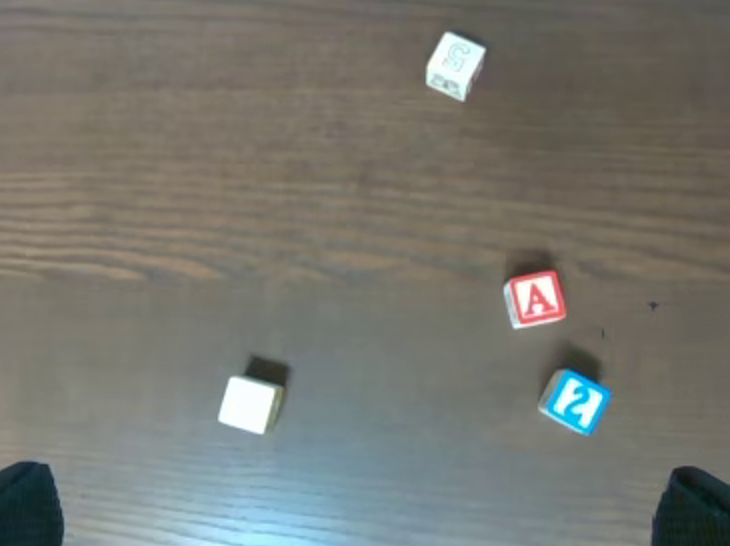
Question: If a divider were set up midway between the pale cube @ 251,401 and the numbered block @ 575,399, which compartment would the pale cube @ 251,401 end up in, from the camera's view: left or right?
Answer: left

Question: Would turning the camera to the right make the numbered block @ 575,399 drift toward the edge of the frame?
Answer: no

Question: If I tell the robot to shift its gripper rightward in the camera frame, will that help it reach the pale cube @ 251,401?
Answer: no

